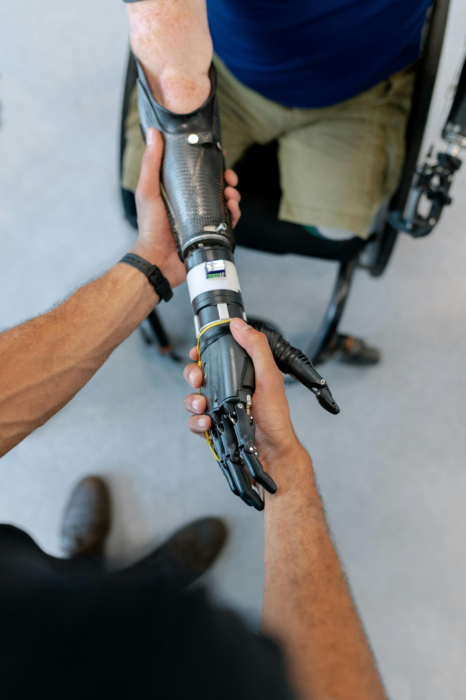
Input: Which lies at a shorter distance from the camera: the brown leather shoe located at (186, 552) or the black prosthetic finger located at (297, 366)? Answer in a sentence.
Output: Comparing the brown leather shoe located at (186, 552) and the black prosthetic finger located at (297, 366), the smaller distance from the camera belongs to the black prosthetic finger.
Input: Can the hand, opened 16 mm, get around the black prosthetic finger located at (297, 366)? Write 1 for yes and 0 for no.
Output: 0
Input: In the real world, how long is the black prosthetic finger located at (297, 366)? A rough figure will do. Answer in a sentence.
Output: The estimate for the length of the black prosthetic finger located at (297, 366) is 119 mm.
